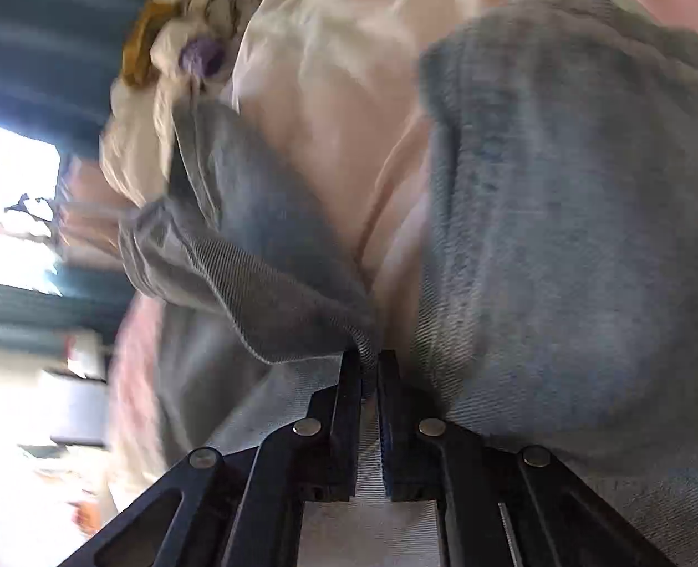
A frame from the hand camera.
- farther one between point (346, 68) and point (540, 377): point (346, 68)
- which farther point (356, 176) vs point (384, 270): point (356, 176)
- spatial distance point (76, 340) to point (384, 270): 193.3 centimetres
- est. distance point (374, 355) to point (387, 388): 2.2 centimetres
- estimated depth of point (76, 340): 135.4 centimetres
